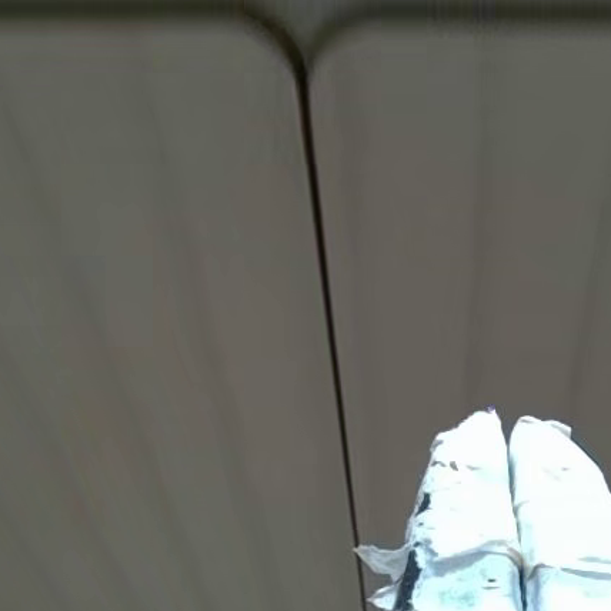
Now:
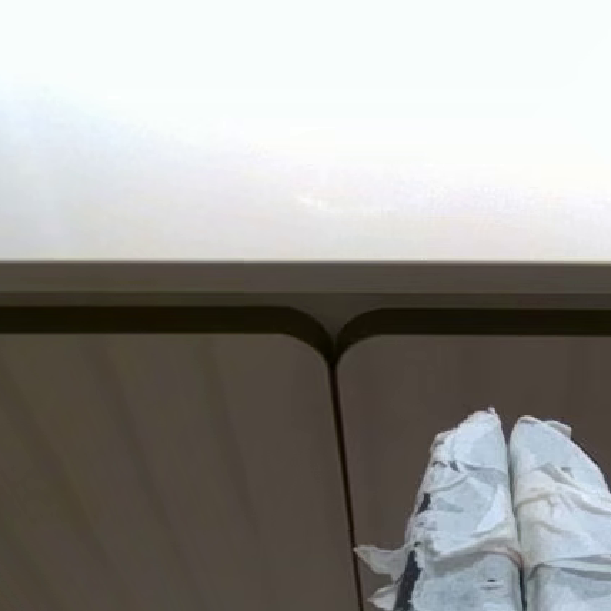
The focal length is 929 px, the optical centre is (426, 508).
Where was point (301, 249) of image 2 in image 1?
out of view
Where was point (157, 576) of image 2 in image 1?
[98, 433]
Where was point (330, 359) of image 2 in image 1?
[300, 71]
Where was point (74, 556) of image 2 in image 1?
out of view
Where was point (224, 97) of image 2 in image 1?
out of view
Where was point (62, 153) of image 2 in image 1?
out of view
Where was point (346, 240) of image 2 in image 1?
out of view
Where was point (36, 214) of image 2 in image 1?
out of view
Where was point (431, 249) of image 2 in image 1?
out of view
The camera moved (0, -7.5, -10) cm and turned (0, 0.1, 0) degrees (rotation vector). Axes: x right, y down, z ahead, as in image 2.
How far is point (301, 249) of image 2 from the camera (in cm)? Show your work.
Same point in image 1: out of view, so can't triangulate
Estimated depth ~ 35.2 cm
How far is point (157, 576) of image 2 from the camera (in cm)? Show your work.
Same point in image 1: (98, 433)
Lens distortion: small
Without the rotation = (98, 433) rotated by (0, -0.1, 0) degrees = (96, 433)
Parallax in y = 433 - 576 = -143 px
Pixels from centre = 433 - 508 = -75 px
Depth = (focal length * move down - pixels from centre * move ahead) / parallax = (929 * (-7.5) - (-75) * (-10)) / (-143) = (-6967.5 - 750) / (-143) = -7717.5 / (-143) = 54.0 cm
